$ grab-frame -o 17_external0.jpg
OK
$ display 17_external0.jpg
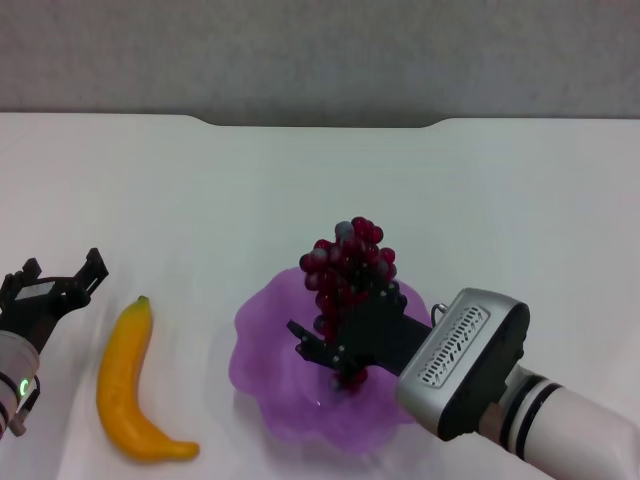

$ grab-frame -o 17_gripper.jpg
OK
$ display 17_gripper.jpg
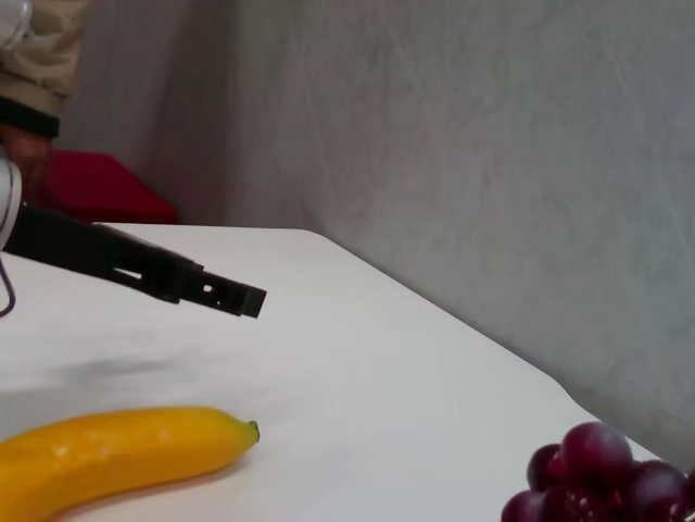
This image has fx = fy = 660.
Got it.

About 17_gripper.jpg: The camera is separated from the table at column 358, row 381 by 55 centimetres.
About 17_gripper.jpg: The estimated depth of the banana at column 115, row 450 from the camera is 33 centimetres.
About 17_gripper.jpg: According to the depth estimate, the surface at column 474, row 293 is 75 centimetres from the camera.
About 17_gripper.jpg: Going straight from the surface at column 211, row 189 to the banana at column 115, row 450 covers 87 centimetres.
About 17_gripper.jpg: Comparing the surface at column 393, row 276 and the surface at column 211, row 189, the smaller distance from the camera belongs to the surface at column 393, row 276.
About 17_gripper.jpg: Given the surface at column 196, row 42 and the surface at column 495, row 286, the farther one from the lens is the surface at column 196, row 42.
